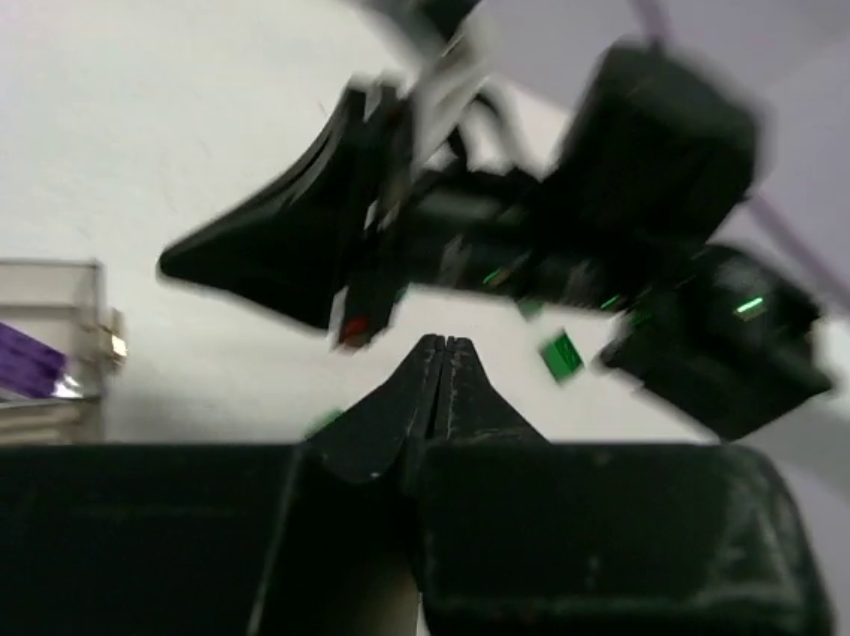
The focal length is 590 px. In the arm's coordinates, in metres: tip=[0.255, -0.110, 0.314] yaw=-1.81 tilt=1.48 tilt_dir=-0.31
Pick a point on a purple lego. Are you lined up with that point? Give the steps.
Purple lego: pixel (32, 366)
Where the gripper would land if it went straight down: (127, 518)
Gap right in the image ≈ -0.076 m
Gap up in the image ≈ 0.067 m
Image right, in the arm's axes = (cos(yaw), sin(yaw)) = (cos(-1.81), sin(-1.81)) = (-0.237, -0.972)
Image up, in the arm's axes = (-sin(yaw), cos(yaw)) = (0.972, -0.237)
Move = gap right * image right + gap up * image up = -0.076 * (-0.237, -0.972) + 0.067 * (0.972, -0.237) = (0.083, 0.058) m
Target = tip + move = (0.255, -0.110) + (0.083, 0.058) = (0.338, -0.052) m
Distance to move = sqrt(0.083^2 + 0.058^2) = 0.101 m
Lined up (within 0.02 m)? 0.101 >= 0.02, so no
